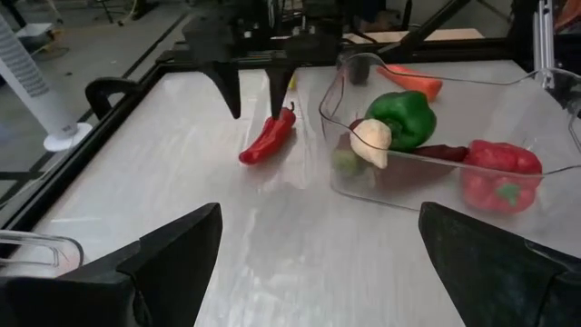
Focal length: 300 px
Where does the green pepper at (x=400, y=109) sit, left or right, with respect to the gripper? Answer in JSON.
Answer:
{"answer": "right"}
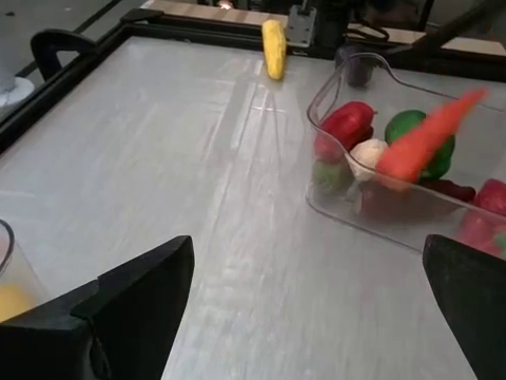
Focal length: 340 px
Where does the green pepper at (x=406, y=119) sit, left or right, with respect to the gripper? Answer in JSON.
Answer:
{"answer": "right"}
